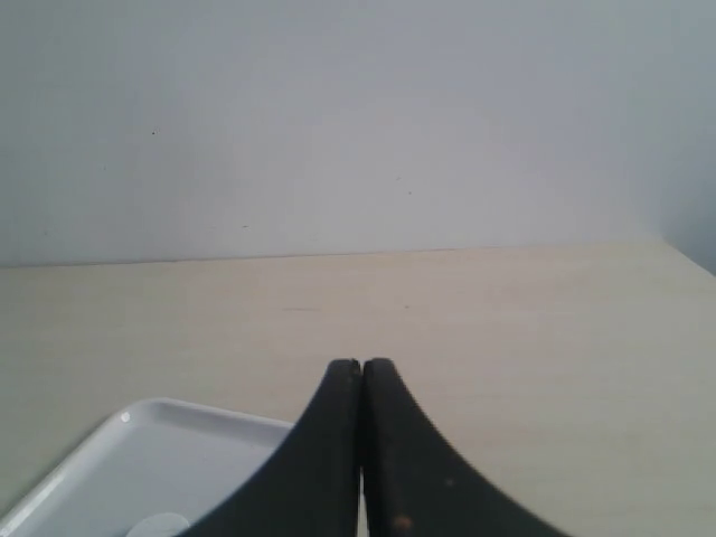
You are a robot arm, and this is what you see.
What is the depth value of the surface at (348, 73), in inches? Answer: 24.2 in
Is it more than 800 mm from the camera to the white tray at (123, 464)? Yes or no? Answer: no
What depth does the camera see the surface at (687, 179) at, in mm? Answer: 697 mm
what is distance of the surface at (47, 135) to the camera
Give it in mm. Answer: 634 mm
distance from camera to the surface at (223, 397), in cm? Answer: 46.0 cm
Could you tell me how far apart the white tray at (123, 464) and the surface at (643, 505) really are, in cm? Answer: 35.1 cm
